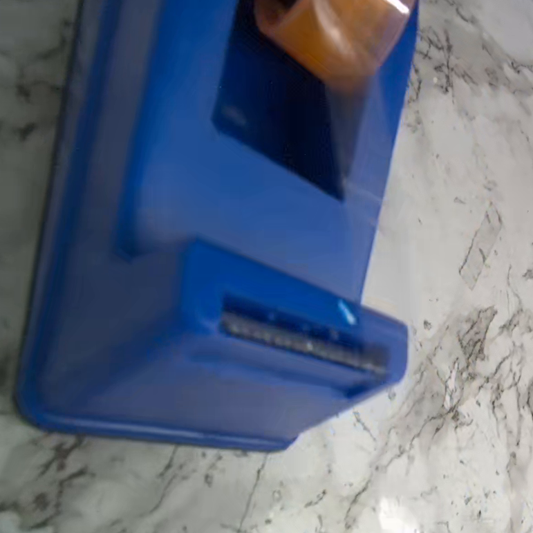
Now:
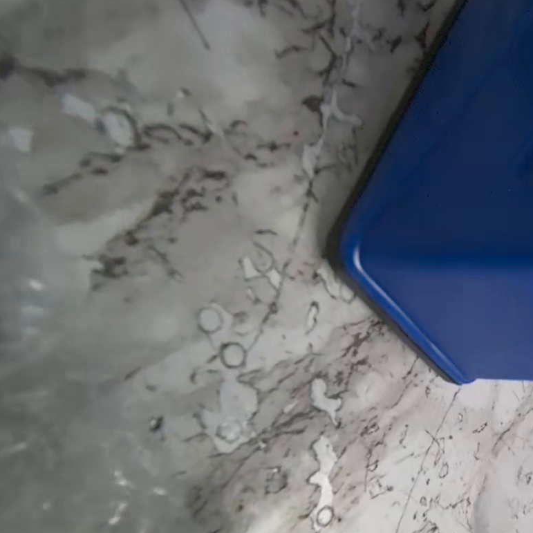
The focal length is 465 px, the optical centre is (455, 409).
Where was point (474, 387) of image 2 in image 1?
[291, 455]
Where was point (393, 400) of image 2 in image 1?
[150, 504]
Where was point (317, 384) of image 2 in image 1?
[2, 518]
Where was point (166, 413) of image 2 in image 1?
out of view
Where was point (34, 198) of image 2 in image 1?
out of view
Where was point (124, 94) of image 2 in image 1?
out of view
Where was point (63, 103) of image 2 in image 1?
out of view
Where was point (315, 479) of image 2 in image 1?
out of view
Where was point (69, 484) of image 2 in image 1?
out of view
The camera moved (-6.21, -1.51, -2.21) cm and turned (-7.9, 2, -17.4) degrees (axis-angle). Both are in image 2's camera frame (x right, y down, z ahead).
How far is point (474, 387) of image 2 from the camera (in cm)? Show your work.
In image 1: (291, 455)
Lens distortion: small
Without the rotation = (291, 455) rotated by (7.9, -2, 17.4) degrees = (276, 337)
Shift in x = 276 - 474 = -198 px
Pixels from centre = 276 - 455 = -179 px
Depth = (focal length · move right - pixels from centre · move ahead) / shift = (465 · (-6.21) - (-179) · (-2.21)) / (-198) = (-2887.65 - 395.59) / (-198) = -3283.24 / (-198) = 16.6 cm
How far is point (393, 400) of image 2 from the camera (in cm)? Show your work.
In image 1: (150, 504)
Lens distortion: small, but non-square pixels can throw off triangulation
Depth by eye ≈ 13.4 cm
